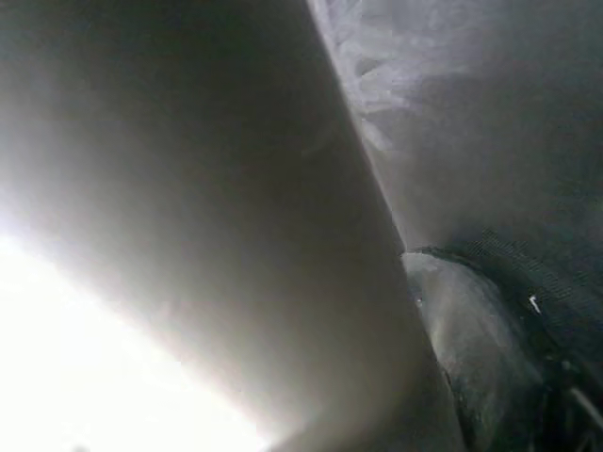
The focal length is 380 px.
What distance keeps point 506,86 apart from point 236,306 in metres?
0.078

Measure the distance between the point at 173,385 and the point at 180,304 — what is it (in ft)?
0.056

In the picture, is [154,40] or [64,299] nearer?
[154,40]

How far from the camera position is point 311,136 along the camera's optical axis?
35mm

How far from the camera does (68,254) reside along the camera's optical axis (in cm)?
5.8

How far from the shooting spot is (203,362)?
0.069 meters

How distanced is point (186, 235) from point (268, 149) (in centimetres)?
1.9

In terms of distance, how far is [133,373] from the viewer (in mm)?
67

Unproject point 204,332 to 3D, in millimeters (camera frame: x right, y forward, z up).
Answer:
(-17, 67, -20)

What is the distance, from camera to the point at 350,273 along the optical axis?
2.73 inches

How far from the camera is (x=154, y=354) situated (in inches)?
2.60

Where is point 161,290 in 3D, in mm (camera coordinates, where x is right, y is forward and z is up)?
(-23, 63, -11)

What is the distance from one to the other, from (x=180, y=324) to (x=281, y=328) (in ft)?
0.057

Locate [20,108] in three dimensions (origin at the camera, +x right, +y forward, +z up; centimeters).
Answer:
(-4.0, 5.4, 1.6)

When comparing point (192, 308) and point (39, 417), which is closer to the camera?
point (39, 417)

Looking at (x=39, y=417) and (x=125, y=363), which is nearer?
(x=39, y=417)

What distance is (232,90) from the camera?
0.055m

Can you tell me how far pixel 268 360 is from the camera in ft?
0.226

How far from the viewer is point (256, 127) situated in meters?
0.060

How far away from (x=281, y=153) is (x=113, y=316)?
4.5 cm
